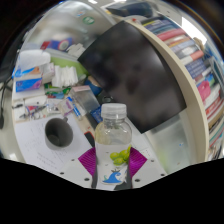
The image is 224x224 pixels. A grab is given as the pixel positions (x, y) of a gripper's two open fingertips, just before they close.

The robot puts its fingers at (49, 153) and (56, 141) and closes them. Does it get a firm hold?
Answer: Yes

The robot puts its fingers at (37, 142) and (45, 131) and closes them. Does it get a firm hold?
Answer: No

